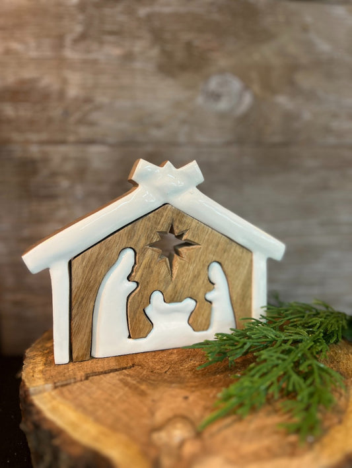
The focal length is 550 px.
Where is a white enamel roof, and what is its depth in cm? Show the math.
Location: (145, 203)
Edges: (24, 254), (278, 240)
Size in pixels = sqrt((278 - 24)^2 + (254 - 240)^2) = 254 px
Actual size ≈ 17.7 cm
Distance = focal length * actual size / size in pixels = 550 * 17.7 / 254 = 38.3 cm
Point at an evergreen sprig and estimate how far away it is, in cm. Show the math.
Location: (281, 363)
Edges: (199, 428), (346, 321)
Size in pixels = sqrt((346 - 199)^2 + (428 - 321)^2) = 182 px
Actual size ≈ 11.5 cm
Distance = focal length * actual size / size in pixels = 550 * 11.5 / 182 = 34.8 cm
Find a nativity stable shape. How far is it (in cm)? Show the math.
Location: (152, 268)
Edges: (53, 300), (271, 236)
Size in pixels = sqrt((271 - 53)^2 + (300 - 236)^2) = 227 px
Actual size ≈ 16.1 cm
Distance = focal length * actual size / size in pixels = 550 * 16.1 / 227 = 39.0 cm
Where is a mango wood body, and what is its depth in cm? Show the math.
Location: (159, 274)
Edges: (72, 294), (250, 252)
Size in pixels = sqrt((250 - 72)^2 + (294 - 252)^2) = 183 px
Actual size ≈ 13.1 cm
Distance = focal length * actual size / size in pixels = 550 * 13.1 / 183 = 39.4 cm
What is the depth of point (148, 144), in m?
0.518
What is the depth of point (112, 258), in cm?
38.4
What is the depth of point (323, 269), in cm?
57.0
